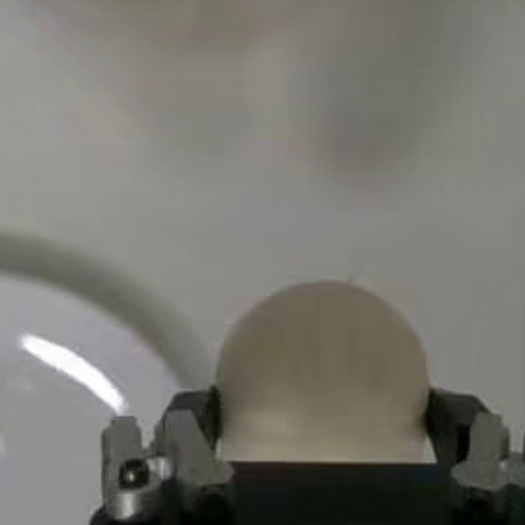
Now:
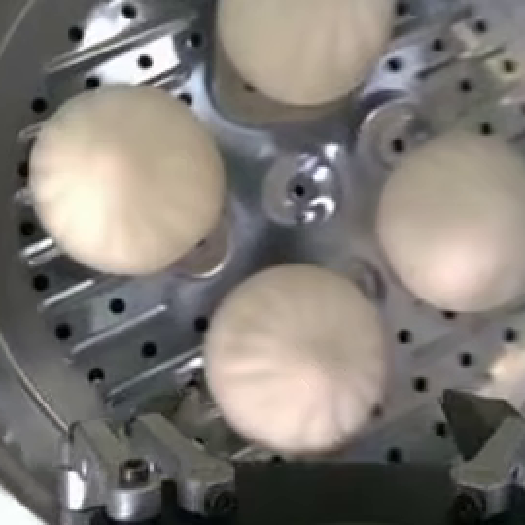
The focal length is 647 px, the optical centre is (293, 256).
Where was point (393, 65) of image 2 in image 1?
out of view
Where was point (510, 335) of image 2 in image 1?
out of view
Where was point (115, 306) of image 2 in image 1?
out of view
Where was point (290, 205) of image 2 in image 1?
out of view
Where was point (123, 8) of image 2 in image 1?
out of view
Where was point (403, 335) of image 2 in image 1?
out of view
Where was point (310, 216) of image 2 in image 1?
out of view
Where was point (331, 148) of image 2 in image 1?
out of view
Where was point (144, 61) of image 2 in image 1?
out of view
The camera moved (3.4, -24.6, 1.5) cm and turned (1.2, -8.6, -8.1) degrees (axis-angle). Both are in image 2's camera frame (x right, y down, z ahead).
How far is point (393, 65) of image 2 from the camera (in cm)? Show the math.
Same point in image 1: out of view, so can't triangulate
Estimated depth ≈ 30.7 cm
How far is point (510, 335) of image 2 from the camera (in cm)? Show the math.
Same point in image 1: out of view, so can't triangulate
Estimated depth ≈ 30.8 cm
